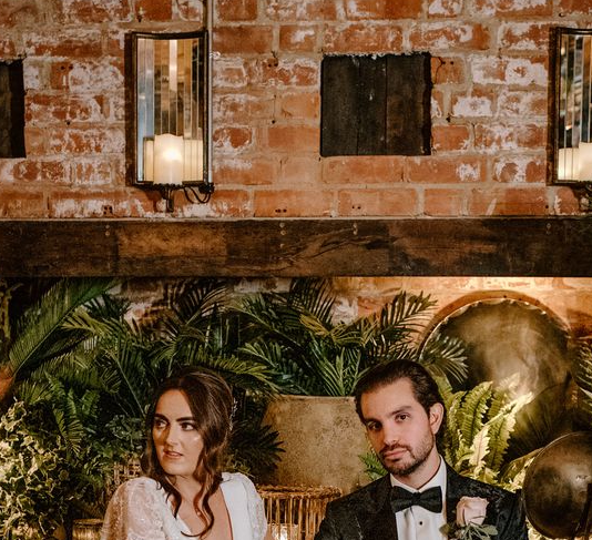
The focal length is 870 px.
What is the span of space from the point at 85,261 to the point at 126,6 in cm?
121

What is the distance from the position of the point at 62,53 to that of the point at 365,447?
230 centimetres

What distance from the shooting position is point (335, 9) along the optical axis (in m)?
3.99

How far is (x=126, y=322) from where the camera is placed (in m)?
4.47

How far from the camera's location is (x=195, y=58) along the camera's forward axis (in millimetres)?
4007

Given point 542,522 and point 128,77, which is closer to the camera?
point 542,522

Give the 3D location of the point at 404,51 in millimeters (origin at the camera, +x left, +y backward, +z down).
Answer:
(-498, -3985, -1005)

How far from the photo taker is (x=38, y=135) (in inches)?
163

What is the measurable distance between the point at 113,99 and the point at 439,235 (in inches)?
64.9

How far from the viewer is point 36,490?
12.2 feet

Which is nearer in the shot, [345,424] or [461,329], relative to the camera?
[345,424]

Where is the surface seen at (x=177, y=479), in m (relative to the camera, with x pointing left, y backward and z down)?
(0.39, -2.84, 0.69)

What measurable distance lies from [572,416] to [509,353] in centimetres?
43

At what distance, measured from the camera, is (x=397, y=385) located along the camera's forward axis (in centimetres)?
286

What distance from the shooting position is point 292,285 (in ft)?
14.6

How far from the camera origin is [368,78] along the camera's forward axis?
4.08 m

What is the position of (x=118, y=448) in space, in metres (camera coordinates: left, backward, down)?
(0.77, -3.77, 0.77)

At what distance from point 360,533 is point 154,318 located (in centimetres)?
205

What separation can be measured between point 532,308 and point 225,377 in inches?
65.0

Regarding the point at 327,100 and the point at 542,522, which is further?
the point at 327,100

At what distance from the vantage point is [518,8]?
3945 mm
